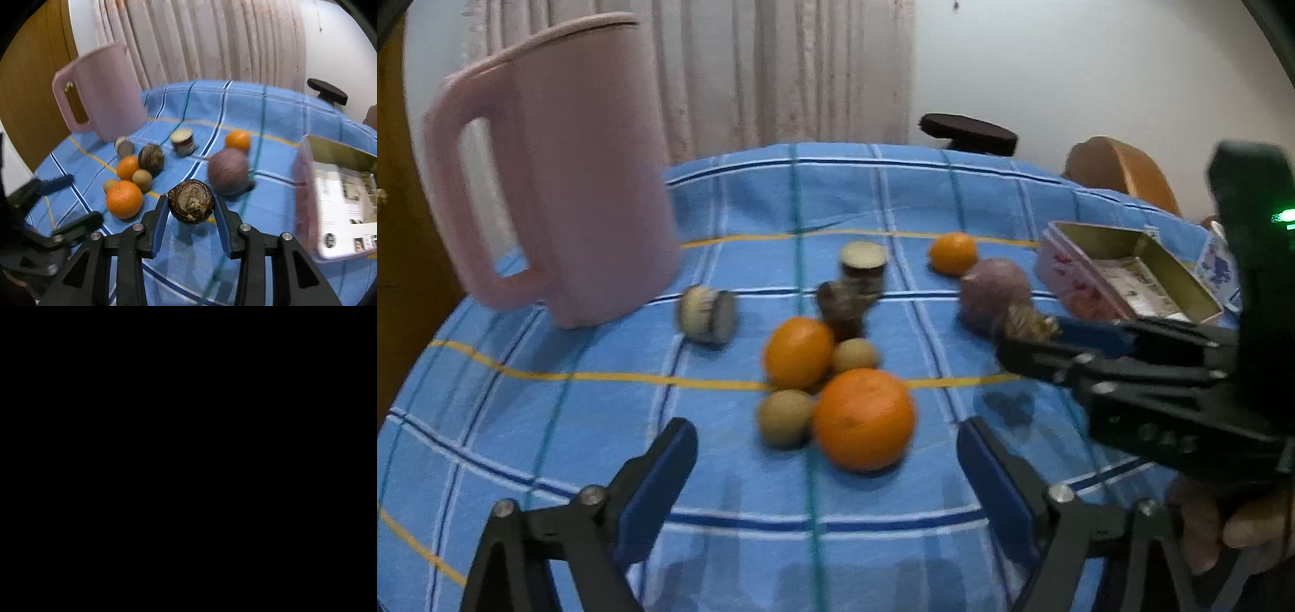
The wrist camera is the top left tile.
**Question:** Seen from the camera, which is farther off, point column 142, row 156 or the dark brown round fruit seen at column 191, row 202?
**Answer:** point column 142, row 156

**Question:** For this image, is point column 275, row 154 less than 40 cm away from the camera? (yes/no)
**Answer:** yes

**Question:** In terms of depth, which comes first from the camera: point column 197, row 178 or point column 219, row 183?
**Answer:** point column 219, row 183

**Question:** What's the distance to point column 279, row 80 from the camera position?
**Answer:** 127.7 cm

